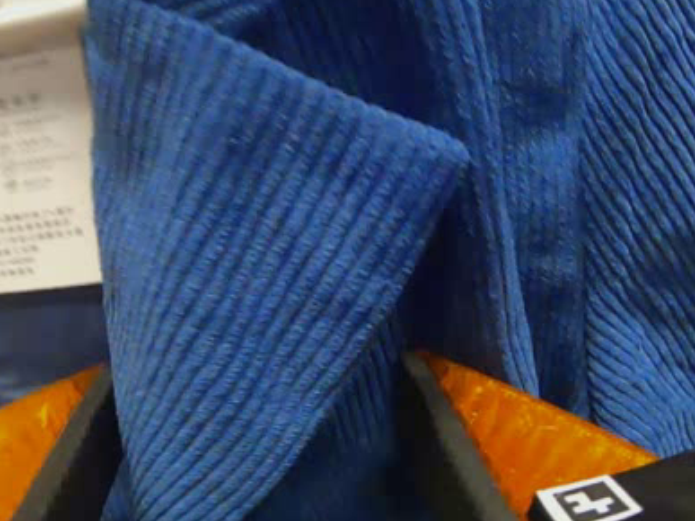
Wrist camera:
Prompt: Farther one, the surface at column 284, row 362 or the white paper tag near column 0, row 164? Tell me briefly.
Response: The more distant is the white paper tag near column 0, row 164.

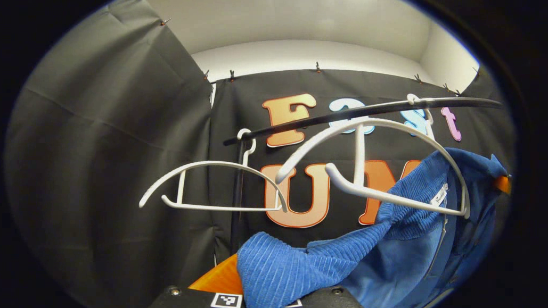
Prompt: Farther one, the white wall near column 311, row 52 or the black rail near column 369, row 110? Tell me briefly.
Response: The more distant is the white wall.

